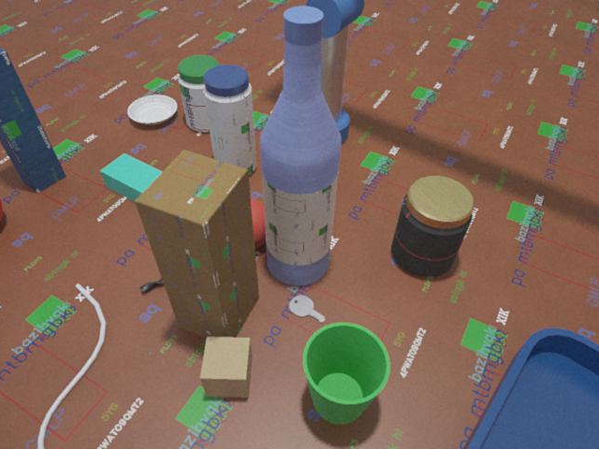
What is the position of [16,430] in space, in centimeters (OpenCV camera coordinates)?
(-26.6, 19.4, 42.9)

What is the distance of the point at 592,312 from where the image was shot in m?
0.528

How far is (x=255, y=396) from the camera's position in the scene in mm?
456

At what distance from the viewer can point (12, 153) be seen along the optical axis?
597 mm

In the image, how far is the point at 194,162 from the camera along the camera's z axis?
0.392m

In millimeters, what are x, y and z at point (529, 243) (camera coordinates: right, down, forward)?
(292, 24, 595)

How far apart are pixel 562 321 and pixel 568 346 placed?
0.050 metres

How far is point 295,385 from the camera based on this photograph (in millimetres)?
464

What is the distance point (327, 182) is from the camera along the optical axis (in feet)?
1.430

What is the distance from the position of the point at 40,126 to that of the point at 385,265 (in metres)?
0.478

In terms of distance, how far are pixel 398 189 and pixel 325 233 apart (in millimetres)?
208

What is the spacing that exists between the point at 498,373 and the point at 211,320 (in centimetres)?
29.7

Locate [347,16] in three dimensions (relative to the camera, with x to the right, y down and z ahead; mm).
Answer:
(60, -258, 574)

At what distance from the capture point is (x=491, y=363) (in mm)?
484

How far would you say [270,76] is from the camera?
858 millimetres

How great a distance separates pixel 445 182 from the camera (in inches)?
20.38

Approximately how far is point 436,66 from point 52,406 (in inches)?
32.35

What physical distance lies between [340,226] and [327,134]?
221 mm
